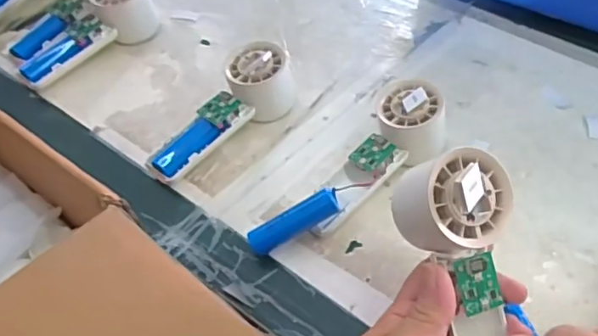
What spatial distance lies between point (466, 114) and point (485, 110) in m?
0.020

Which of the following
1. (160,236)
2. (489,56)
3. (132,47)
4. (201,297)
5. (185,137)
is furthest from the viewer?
(132,47)

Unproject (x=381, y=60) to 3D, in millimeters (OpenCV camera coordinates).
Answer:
(88, -111, 594)

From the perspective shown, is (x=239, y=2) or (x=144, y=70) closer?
(x=144, y=70)

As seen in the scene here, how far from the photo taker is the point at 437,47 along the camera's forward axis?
0.601m

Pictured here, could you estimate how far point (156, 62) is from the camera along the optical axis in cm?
62.9

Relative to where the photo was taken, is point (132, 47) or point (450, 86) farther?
point (132, 47)

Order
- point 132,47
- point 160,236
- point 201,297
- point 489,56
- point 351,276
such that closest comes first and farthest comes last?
1. point 201,297
2. point 351,276
3. point 160,236
4. point 489,56
5. point 132,47

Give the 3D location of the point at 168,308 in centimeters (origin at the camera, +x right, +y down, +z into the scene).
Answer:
(-7.8, 8.6, 35.0)

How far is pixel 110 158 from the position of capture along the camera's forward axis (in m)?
0.544

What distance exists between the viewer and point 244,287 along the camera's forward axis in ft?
1.401

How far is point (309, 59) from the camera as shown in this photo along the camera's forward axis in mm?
604

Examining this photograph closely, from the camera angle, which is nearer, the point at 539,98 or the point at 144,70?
the point at 539,98

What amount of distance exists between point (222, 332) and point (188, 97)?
30.1 cm

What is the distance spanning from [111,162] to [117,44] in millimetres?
167

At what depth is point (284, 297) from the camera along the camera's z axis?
419 millimetres

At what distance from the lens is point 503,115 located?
0.524m

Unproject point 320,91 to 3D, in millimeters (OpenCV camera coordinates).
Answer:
(23, -75, 569)

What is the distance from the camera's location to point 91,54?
0.621 meters

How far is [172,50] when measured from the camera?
2.104 ft

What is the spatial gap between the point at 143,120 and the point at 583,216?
1.338ft

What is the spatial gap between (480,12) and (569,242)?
32.1 centimetres

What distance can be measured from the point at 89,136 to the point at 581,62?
1.617ft
